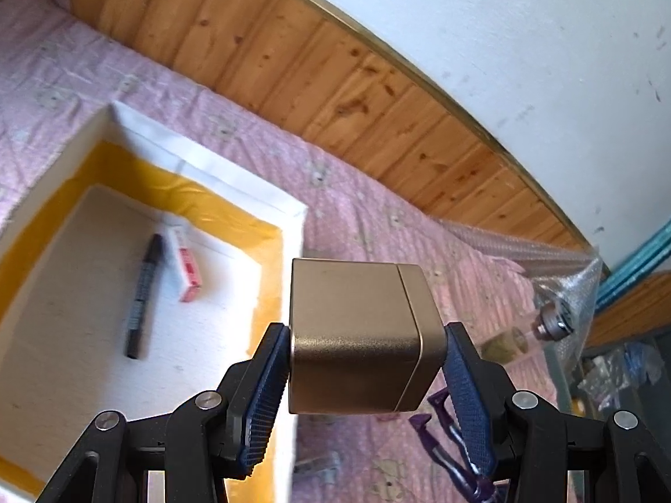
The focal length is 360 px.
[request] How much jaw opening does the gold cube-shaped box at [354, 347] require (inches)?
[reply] Maybe 2.0 in.
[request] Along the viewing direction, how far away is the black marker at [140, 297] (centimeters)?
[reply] Approximately 28.8 cm.
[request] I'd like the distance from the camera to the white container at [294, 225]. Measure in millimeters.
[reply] 347 mm from the camera.
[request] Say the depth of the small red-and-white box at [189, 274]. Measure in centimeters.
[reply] 31.1 cm.
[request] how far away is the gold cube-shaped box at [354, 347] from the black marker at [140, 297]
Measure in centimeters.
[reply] The distance is about 27.6 cm.
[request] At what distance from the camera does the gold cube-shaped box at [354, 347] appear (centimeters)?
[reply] The camera is 10.6 cm from the gold cube-shaped box at [354, 347].
